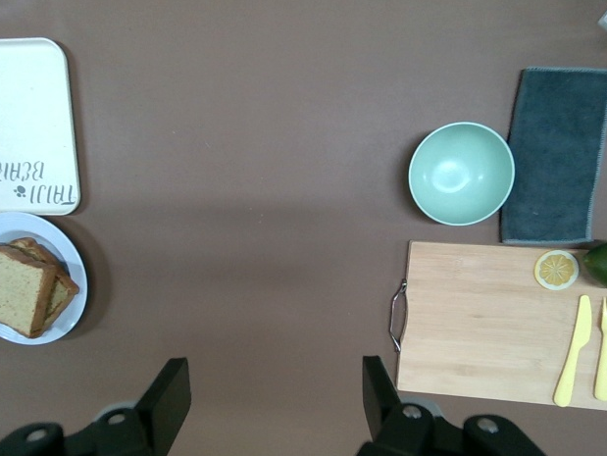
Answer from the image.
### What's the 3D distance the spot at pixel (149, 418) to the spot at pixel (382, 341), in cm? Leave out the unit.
51.5

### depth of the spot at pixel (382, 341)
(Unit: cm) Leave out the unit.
58.6

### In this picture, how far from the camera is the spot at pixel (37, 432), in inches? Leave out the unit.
3.9

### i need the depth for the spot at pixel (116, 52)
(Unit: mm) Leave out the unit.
561

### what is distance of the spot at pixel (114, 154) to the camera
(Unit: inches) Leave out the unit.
23.0

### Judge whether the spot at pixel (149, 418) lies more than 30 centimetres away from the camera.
No

